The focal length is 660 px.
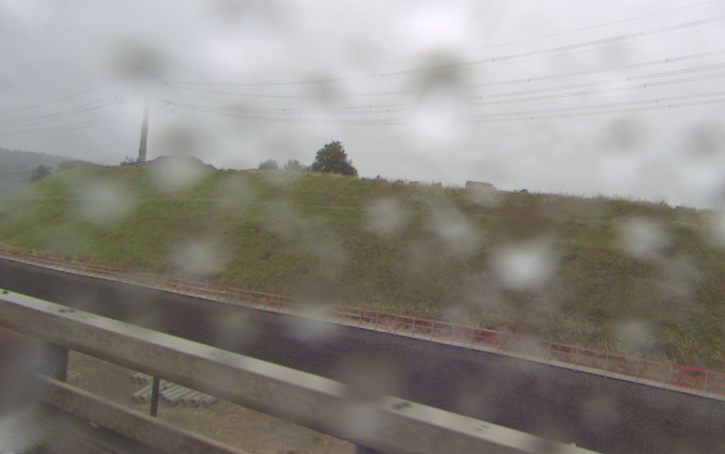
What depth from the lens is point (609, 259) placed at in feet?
160

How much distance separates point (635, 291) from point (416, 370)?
1627 cm

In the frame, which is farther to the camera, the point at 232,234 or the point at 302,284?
the point at 232,234

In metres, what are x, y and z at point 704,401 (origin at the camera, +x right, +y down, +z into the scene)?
(18.26, 8.93, 32.98)

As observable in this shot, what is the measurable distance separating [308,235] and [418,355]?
1158 inches

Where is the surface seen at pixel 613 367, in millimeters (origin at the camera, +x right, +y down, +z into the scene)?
(15491, 8326, 38982)

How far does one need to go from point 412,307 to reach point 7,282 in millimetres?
47418

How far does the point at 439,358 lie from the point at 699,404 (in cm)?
1726

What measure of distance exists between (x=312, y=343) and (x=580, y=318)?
2129cm

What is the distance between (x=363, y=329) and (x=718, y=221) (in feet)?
99.7

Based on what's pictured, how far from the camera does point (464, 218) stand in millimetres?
63242

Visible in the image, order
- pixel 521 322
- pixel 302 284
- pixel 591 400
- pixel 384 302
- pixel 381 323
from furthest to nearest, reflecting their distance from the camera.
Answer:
1. pixel 302 284
2. pixel 384 302
3. pixel 381 323
4. pixel 521 322
5. pixel 591 400

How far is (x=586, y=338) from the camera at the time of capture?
137 ft

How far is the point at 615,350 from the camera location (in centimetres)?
3955

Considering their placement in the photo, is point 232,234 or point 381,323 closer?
point 381,323

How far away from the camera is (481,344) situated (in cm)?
4257

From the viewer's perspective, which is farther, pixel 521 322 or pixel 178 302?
pixel 178 302

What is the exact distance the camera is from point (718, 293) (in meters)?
41.0

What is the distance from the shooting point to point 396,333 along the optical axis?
47.8 metres

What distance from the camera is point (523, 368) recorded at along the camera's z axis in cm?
4032

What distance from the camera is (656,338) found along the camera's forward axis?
39220 mm

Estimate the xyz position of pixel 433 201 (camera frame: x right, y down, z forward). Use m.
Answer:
(8.06, -2.76, 73.74)

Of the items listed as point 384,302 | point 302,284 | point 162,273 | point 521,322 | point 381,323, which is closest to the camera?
point 521,322
